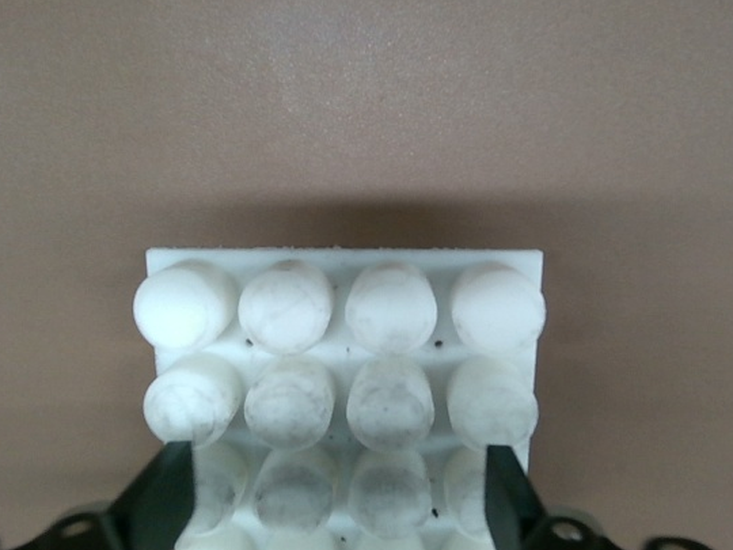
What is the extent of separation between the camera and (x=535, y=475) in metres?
0.185

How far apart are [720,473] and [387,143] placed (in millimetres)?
162

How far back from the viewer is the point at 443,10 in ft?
0.506

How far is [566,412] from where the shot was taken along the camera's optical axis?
0.590 ft

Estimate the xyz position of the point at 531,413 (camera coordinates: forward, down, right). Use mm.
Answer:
(159, 42, 50)

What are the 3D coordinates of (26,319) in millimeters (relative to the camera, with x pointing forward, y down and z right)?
(182, 15, -117)

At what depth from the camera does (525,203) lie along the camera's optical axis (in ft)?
0.543

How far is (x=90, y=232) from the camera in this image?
0.175 meters

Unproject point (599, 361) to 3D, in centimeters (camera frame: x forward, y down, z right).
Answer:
(17.5, 2.9, 7.9)

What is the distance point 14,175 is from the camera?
0.172 meters

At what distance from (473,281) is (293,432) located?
0.072 meters

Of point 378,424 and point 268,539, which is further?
point 268,539

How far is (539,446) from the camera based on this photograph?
183 mm

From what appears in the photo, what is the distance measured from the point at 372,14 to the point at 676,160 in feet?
0.341

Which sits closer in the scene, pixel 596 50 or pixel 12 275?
pixel 596 50

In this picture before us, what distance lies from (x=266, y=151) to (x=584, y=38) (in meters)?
0.103

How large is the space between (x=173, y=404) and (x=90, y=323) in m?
0.047

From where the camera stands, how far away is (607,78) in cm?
15.6

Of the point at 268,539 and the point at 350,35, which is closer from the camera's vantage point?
the point at 350,35

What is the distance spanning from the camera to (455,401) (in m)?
0.165

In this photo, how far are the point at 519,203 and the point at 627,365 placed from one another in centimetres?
6.7
